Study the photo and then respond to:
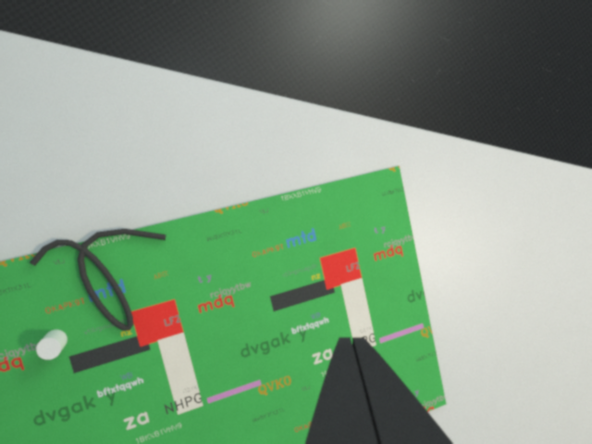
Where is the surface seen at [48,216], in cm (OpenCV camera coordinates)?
(-21.9, -0.4, 39.4)

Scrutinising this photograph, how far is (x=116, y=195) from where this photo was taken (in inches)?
16.08

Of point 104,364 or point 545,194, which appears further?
point 545,194

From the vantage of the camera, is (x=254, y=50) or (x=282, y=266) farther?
(x=254, y=50)

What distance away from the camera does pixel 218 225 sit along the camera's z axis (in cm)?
43.2

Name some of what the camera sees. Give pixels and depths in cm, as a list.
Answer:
- cap [52,344]: 37.6 cm

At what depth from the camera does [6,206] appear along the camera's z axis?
0.39 metres

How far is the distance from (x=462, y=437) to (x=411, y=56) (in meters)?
0.92

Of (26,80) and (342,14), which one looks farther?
(342,14)

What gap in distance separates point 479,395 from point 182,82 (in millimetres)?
480

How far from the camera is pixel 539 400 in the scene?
55.4 centimetres

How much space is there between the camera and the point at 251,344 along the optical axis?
447 millimetres

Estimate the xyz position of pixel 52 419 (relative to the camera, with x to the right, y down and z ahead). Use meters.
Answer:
(-0.219, 0.178, 0.401)

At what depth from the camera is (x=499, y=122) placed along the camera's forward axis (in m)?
1.23

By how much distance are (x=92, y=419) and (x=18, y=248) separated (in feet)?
0.56

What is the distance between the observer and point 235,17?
1.02 metres

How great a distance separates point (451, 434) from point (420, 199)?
27.8 cm

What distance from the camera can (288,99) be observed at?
1.469 feet
